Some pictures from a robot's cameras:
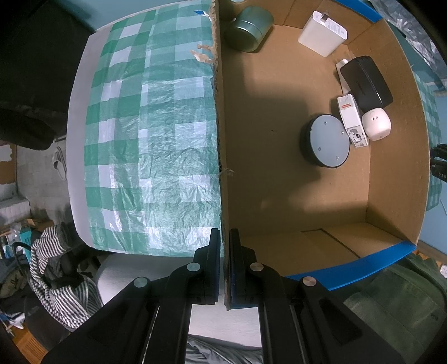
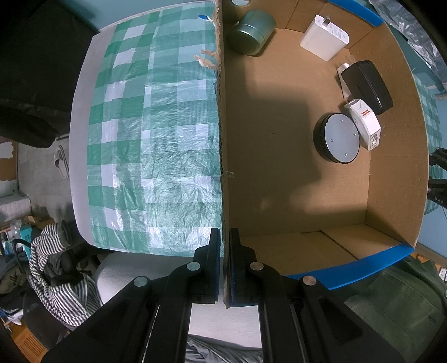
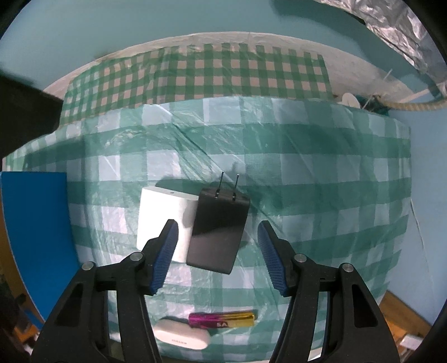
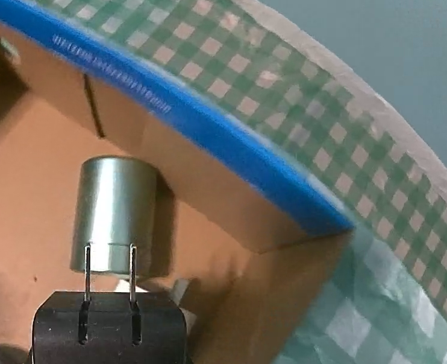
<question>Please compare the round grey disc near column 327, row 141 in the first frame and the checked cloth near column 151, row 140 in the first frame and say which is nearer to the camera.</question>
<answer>The round grey disc.</answer>
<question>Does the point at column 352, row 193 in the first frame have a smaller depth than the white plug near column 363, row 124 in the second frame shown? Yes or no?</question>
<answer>No.</answer>
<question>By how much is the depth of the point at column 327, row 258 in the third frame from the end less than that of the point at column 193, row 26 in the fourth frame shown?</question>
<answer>55.7 centimeters.</answer>
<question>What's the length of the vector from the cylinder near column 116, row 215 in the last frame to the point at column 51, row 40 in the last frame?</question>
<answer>About 9.3 centimeters.</answer>
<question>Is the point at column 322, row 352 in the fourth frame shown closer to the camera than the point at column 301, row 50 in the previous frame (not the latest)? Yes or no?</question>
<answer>Yes.</answer>
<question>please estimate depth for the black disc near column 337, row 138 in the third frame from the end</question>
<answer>About 15.5 centimeters.</answer>
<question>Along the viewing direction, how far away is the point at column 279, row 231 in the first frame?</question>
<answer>About 19.8 centimeters.</answer>
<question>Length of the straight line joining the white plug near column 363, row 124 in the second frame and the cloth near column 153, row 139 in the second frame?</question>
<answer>About 24.4 centimeters.</answer>
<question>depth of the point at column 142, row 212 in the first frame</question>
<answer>About 19.6 centimeters.</answer>
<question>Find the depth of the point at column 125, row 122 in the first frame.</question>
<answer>About 17.9 centimeters.</answer>
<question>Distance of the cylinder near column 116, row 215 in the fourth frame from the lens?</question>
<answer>About 18.4 centimeters.</answer>
